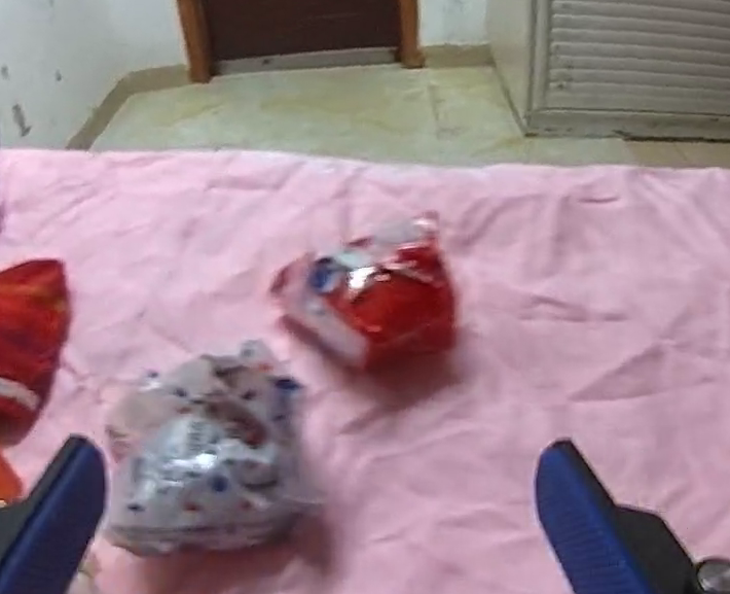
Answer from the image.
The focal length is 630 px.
1. How far is the spot at pixel (353, 35) from where the picture was taken? Reply in plain English.
Along the camera's viewing axis, the spot at pixel (353, 35) is 8 ft out.
2. In terms of distance from the camera, by what margin does the spot at pixel (324, 58) exceed the spot at pixel (523, 449)? Reply in plain English.
The camera's distance to the spot at pixel (324, 58) is greater than its distance to the spot at pixel (523, 449) by 7 ft.
3. Does the spot at pixel (463, 9) appear closer to the camera than the spot at pixel (202, 497) in this picture?
No
4. Which is the far one, the spot at pixel (258, 402) or the spot at pixel (177, 113)? Reply in plain English.
Checking the spot at pixel (258, 402) against the spot at pixel (177, 113), the farther from the camera turns out to be the spot at pixel (177, 113).
